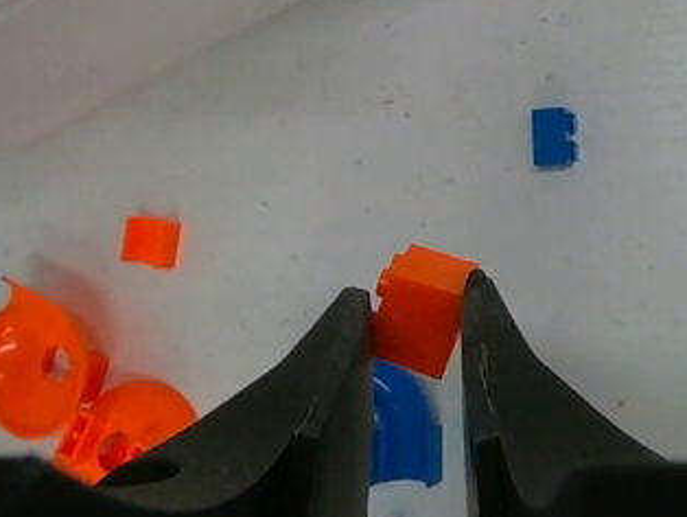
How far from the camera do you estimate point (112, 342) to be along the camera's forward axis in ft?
1.035

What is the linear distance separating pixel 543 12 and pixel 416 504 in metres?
0.149

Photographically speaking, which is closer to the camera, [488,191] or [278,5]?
[488,191]

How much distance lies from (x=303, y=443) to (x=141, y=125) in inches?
9.66

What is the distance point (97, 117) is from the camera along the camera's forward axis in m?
0.320

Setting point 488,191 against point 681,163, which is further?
point 488,191

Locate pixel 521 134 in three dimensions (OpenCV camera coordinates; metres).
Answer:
(0.051, -0.036, 0.245)

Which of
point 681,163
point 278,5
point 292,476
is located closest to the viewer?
point 292,476

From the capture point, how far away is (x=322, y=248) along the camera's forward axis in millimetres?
276

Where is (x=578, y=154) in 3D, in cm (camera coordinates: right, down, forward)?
(6.6, -2.9, 23.6)

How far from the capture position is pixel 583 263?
0.236 metres

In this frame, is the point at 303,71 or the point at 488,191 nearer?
the point at 488,191

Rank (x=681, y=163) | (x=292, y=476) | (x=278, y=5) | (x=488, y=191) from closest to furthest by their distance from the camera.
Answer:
(x=292, y=476) < (x=681, y=163) < (x=488, y=191) < (x=278, y=5)

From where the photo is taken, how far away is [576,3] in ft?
0.775

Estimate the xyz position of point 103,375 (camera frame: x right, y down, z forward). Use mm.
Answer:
(-82, 40, 316)

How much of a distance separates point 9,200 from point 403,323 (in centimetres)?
24.1

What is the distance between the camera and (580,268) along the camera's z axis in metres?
0.236

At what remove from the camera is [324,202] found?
0.275m

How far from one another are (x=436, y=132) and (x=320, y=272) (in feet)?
0.189

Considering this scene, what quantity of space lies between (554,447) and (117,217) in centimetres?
25.9

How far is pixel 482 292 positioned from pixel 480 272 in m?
0.011

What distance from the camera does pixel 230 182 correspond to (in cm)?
29.2

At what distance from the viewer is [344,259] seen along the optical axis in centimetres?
27.2
